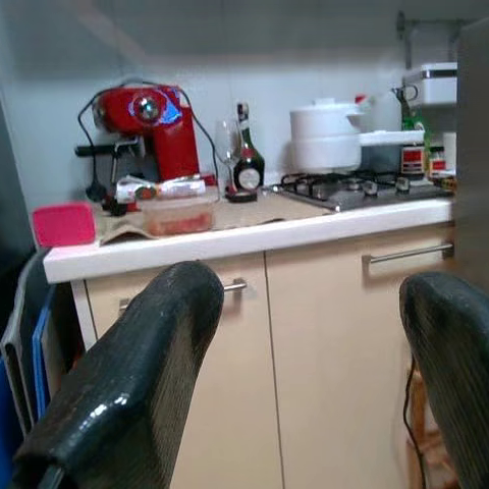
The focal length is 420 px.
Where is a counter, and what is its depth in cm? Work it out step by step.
Location: (254, 236)
Edge pixels: (44, 267), (450, 213)
Span in the image = √((450 − 44)² + (267 − 213)²) = 410 px
Physical span ≈ 72.1 cm
Distance from the camera = focal length × physical span / span in the image = 420 × 72.1 / 410 = 73.9 cm
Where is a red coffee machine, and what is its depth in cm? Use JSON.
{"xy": [157, 127], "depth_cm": 94.7}
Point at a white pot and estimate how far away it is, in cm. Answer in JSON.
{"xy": [331, 142], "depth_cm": 104.7}
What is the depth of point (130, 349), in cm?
6.4
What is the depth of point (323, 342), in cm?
81.3
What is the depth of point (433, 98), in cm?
122.2
